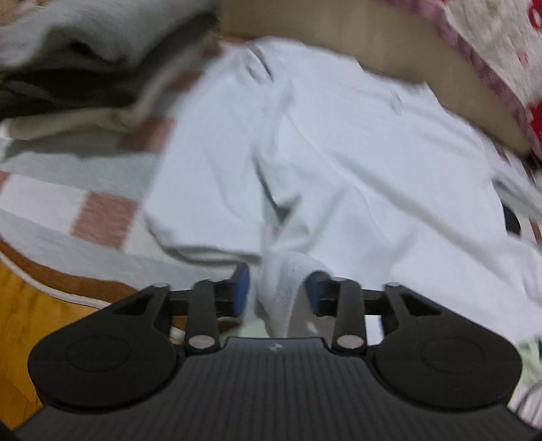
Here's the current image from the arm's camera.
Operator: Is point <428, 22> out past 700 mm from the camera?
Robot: No.
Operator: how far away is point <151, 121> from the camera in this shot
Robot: About 29.3 cm.
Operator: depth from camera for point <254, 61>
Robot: About 42.3 cm.
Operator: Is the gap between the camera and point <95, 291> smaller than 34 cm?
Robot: Yes.
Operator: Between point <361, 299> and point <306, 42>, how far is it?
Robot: About 57.7 cm.
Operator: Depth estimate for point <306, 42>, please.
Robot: About 47.9 cm.
